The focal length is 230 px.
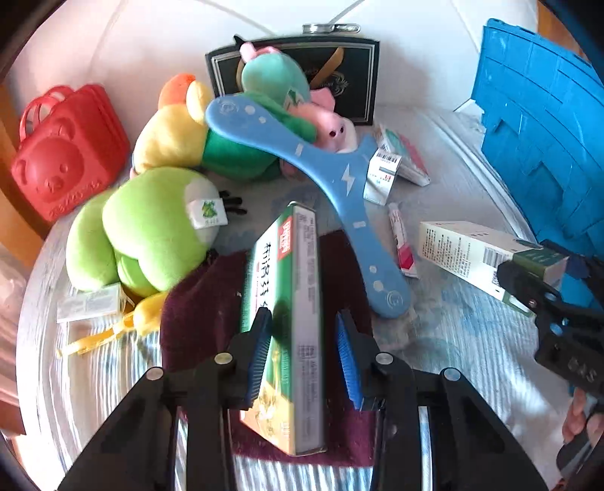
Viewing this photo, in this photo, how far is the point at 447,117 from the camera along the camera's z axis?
42.2 centimetres

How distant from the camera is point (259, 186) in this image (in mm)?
295

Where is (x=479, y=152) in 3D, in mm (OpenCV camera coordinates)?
(369, -212, 338)

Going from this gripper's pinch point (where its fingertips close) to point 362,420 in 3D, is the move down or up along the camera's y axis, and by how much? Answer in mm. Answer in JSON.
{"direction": "down", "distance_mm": 87}

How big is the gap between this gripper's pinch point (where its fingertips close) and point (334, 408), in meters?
0.082

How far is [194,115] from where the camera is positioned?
17.7 centimetres

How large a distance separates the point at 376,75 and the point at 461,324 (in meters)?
0.390

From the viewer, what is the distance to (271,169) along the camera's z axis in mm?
281

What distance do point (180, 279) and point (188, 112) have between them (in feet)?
0.526

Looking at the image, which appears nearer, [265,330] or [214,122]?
[265,330]

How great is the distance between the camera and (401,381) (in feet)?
0.201

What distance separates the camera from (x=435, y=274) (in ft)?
0.699

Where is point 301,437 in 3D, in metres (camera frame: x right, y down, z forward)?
(0.000, 0.082, 0.081)

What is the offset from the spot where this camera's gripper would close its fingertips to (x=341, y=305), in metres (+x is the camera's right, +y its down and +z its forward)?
(0.032, 0.005, 0.048)

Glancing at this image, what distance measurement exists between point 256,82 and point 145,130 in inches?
5.59

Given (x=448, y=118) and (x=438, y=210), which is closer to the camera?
(x=438, y=210)

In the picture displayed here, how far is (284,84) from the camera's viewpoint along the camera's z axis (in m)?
0.221

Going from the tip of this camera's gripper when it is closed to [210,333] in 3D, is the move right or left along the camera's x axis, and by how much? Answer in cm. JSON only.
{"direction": "left", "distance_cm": 7.2}

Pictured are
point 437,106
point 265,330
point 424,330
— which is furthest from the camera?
point 437,106

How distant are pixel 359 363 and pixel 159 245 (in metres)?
0.169

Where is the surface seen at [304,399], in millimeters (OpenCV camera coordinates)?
(1, 66, 92)

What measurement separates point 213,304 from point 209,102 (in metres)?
0.187

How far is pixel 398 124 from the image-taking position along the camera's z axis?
0.382 metres

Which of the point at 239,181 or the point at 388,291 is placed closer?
the point at 388,291

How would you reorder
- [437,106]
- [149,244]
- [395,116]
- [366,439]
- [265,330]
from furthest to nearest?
[437,106]
[395,116]
[149,244]
[366,439]
[265,330]

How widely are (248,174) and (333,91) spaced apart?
21.6 centimetres

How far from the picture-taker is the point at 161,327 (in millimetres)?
152
